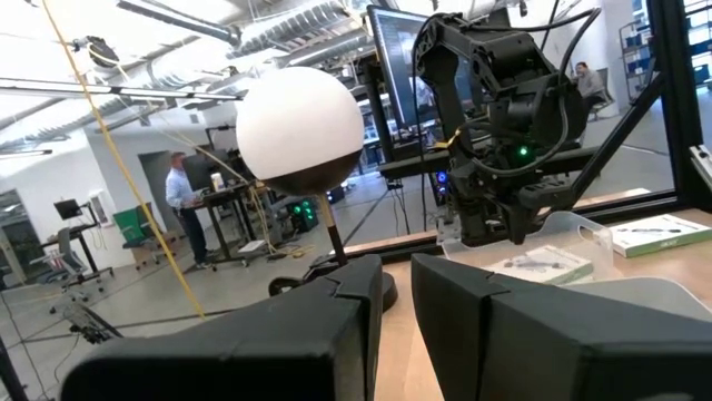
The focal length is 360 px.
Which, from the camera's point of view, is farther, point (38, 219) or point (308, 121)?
point (38, 219)

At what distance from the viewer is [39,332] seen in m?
3.85

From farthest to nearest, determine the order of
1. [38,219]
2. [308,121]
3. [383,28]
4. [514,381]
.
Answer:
[38,219] → [383,28] → [308,121] → [514,381]

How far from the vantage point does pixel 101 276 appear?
16.962ft

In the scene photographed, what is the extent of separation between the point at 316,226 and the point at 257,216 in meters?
0.85

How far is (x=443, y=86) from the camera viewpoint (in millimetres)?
686

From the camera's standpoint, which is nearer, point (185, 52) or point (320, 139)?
point (320, 139)

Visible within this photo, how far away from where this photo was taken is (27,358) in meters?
3.16

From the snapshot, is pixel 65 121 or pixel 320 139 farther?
pixel 65 121

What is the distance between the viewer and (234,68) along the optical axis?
4.93 m

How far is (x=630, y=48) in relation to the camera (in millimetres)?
3857

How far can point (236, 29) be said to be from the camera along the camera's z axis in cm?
414.0

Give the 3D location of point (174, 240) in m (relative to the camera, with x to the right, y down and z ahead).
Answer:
(-2.701, 0.522, 5.240)

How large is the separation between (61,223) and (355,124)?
236.39 inches

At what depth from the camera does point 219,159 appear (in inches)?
170.69

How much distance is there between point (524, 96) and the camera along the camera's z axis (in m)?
0.42

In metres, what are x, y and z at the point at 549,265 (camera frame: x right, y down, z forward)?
(0.250, 0.080, 0.470)

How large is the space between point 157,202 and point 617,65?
6.10m

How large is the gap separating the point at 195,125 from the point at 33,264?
2776 mm

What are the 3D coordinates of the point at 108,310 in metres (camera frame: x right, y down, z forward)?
(-2.821, 1.192, 4.015)

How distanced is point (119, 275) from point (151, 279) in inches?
27.39

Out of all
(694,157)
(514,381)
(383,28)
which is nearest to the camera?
(514,381)

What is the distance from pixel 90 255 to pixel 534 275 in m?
6.07
